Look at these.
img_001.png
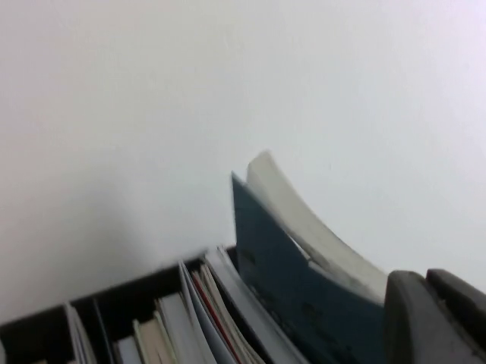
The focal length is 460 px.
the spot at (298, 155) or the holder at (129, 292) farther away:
spot at (298, 155)
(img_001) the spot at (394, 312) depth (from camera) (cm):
11
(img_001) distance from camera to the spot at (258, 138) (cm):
49
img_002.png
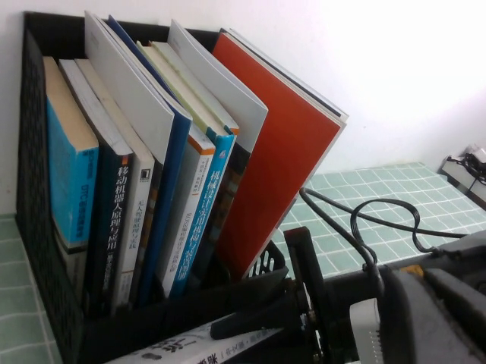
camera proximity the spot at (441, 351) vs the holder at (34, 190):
spot at (441, 351)
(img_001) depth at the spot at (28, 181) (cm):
40
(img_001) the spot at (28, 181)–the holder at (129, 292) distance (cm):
13
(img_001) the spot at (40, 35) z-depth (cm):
39
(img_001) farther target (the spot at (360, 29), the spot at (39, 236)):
spot at (360, 29)
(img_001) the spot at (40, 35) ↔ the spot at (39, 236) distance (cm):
17
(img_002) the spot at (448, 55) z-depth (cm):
92
